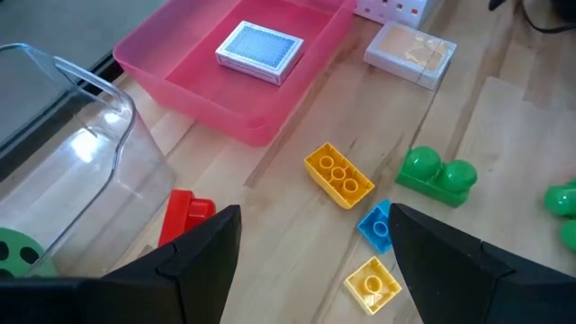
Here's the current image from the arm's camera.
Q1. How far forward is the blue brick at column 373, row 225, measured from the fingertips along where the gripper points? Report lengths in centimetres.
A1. Roughly 12.3 centimetres ahead of the tips.

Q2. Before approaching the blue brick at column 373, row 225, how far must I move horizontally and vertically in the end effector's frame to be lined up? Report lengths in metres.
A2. Go 0.061 metres to the right and 0.080 metres down.

